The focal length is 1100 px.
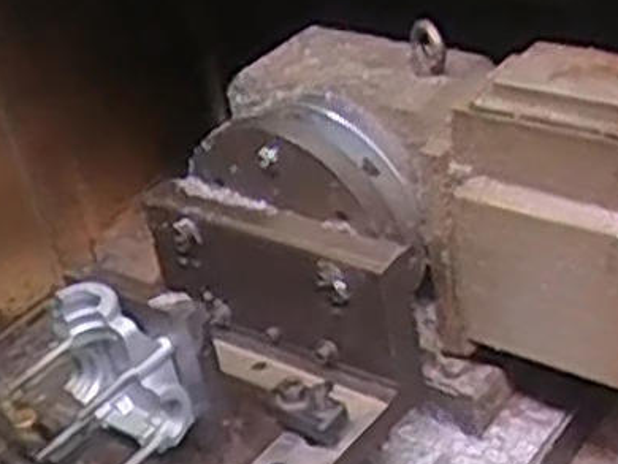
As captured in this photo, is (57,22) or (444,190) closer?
(444,190)

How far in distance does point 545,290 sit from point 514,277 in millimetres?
34

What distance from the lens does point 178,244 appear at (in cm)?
117.5

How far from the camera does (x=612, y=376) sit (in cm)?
104.0

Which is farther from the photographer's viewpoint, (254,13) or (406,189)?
(254,13)

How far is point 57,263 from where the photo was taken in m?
2.543

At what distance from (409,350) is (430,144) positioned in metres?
0.203

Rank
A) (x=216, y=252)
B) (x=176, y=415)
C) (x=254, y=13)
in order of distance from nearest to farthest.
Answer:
(x=176, y=415) → (x=216, y=252) → (x=254, y=13)

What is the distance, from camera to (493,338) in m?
1.125

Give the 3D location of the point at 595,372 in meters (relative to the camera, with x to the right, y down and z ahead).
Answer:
(0.280, 0.137, 1.052)

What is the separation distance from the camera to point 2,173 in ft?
7.720

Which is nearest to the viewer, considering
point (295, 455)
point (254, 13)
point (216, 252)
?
point (295, 455)

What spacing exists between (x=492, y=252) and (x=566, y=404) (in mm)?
298

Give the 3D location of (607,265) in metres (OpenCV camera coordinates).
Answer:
(0.267, 0.029, 0.969)

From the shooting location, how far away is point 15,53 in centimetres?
215.1

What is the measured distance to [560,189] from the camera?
0.999 metres

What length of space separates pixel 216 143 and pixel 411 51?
0.731 ft

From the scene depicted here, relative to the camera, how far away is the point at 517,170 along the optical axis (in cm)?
101.5

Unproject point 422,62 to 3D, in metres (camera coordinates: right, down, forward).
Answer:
(0.117, -0.172, 1.141)

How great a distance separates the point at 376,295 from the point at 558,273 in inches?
6.79

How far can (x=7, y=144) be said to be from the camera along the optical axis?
2329mm

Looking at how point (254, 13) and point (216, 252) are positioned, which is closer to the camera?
point (216, 252)

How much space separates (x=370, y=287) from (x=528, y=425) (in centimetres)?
28.3
